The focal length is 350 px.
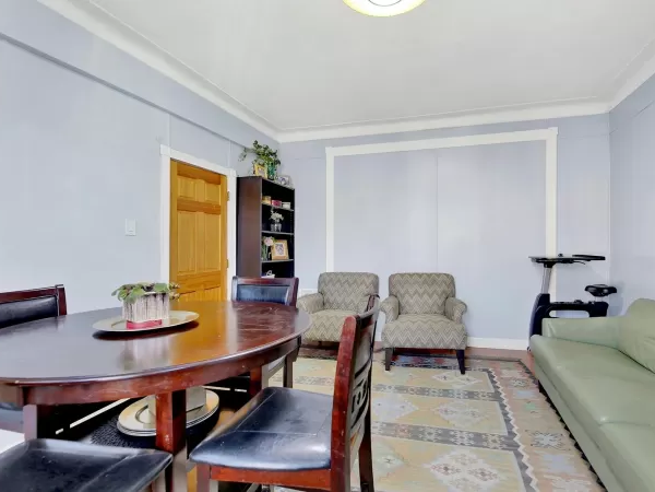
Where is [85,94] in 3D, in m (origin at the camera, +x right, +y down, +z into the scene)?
(-1.59, -1.00, 2.50)

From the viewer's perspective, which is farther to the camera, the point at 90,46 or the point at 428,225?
the point at 428,225

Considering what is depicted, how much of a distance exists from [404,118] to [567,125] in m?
1.73

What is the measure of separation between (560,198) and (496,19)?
85.8 inches

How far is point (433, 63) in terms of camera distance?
2801 millimetres

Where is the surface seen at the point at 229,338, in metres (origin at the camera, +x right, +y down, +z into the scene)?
(-0.34, 0.33, 1.28)

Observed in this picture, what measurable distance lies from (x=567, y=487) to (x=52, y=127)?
3449 millimetres

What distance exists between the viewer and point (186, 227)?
3.41m

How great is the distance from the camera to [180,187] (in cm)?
334

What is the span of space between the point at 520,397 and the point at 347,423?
2111mm

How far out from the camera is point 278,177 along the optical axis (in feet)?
15.0

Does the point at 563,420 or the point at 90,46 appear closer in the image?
the point at 563,420

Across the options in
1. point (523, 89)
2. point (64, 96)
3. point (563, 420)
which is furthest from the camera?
point (523, 89)

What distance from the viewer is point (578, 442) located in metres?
1.74

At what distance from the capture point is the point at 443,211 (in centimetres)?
400

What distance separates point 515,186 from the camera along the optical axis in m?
3.73

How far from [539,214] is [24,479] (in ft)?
13.7

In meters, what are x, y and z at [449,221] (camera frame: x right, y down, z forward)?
(1.42, -0.29, 3.97)

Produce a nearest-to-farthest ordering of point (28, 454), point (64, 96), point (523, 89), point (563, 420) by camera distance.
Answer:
1. point (28, 454)
2. point (563, 420)
3. point (64, 96)
4. point (523, 89)

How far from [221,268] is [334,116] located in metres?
2.11

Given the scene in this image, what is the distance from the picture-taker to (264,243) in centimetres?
417

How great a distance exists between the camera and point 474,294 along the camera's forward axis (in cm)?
387

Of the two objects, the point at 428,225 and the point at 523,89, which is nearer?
the point at 523,89
